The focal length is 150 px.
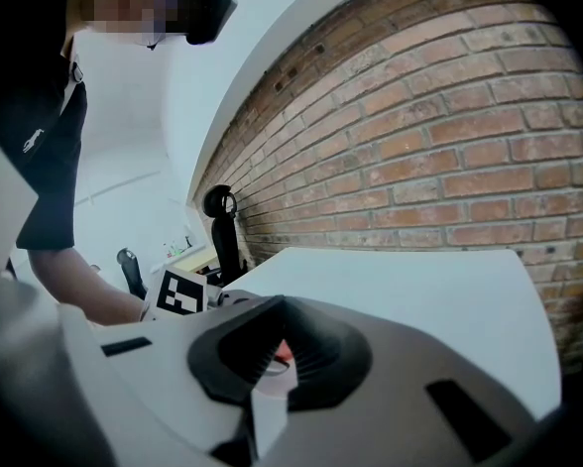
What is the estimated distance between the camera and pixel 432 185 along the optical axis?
240 mm

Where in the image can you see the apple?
(282, 350)

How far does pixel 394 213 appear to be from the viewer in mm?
329

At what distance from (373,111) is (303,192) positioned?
325 millimetres

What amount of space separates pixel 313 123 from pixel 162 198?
89.89 inches

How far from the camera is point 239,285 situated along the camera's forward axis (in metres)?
0.494

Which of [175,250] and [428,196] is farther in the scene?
[175,250]

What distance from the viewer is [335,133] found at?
346 mm

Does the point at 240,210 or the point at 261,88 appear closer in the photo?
the point at 261,88

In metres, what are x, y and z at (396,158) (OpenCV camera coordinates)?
(0.238, -0.169, 0.274)

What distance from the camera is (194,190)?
4.766 feet

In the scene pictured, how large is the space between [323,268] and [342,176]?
0.272 meters

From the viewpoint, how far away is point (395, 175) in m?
0.292

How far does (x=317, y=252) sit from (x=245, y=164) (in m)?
0.547

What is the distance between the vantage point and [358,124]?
29.5 centimetres

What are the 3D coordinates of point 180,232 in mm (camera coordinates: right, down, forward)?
(-1543, 5, 1832)

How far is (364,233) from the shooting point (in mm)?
412

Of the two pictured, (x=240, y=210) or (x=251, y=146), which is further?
(x=240, y=210)
